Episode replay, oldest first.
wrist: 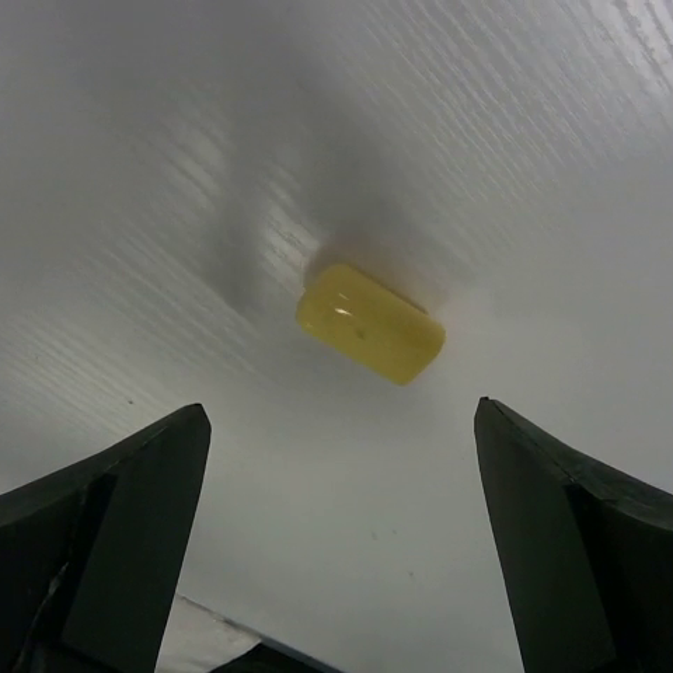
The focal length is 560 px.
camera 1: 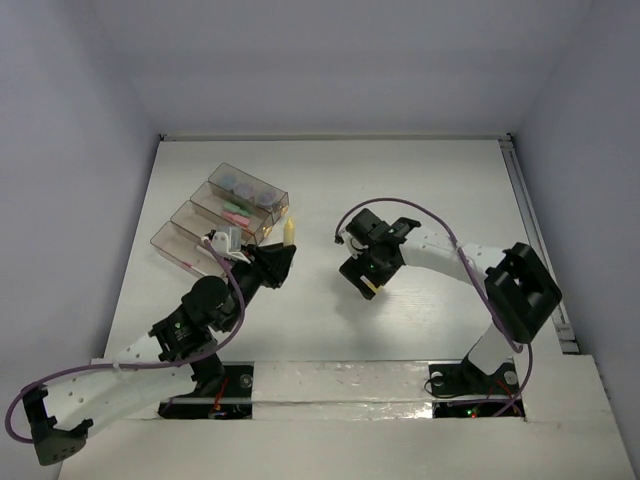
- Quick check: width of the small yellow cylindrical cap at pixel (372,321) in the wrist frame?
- around 2.2 centimeters
